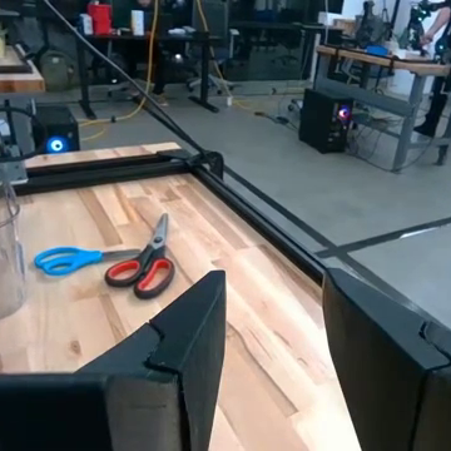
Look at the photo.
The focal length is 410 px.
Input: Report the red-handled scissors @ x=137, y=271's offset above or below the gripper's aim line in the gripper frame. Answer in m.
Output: down 0.163 metres
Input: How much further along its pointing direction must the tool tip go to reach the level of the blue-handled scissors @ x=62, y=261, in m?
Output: 0.350 metres
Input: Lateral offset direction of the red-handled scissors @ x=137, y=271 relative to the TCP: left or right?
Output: left
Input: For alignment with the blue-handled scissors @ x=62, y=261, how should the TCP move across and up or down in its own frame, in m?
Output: left 0.232 metres, down 0.159 metres
